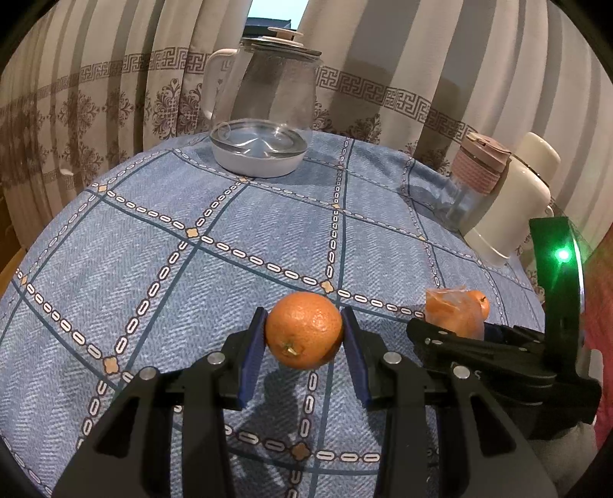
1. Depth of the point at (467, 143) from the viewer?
27.2 cm
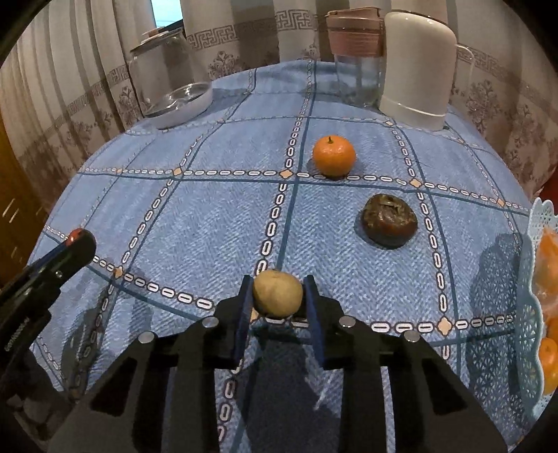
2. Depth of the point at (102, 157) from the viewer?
28.8 cm
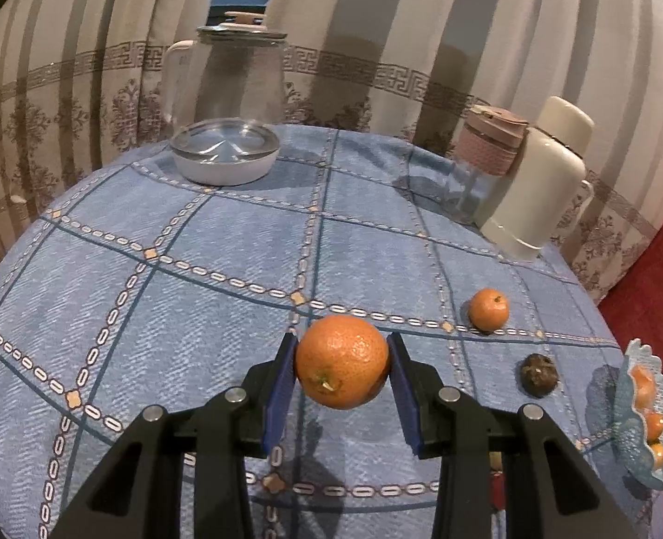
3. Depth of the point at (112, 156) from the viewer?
38.6 cm
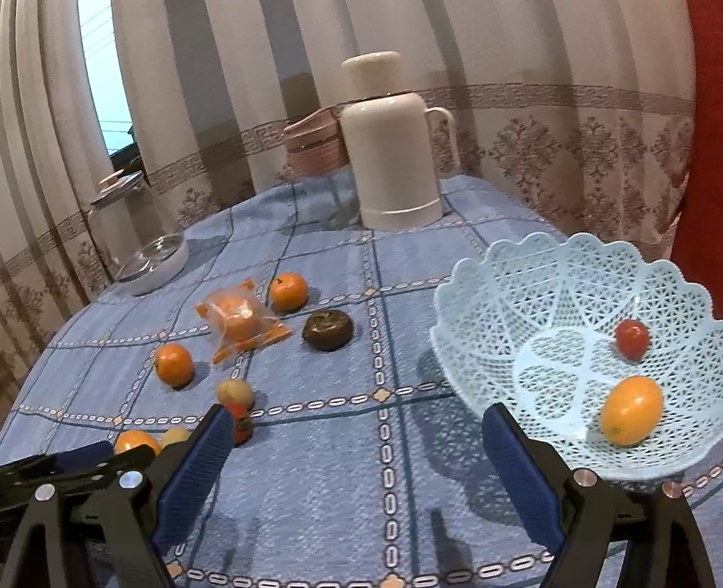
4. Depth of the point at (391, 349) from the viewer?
26.7 cm
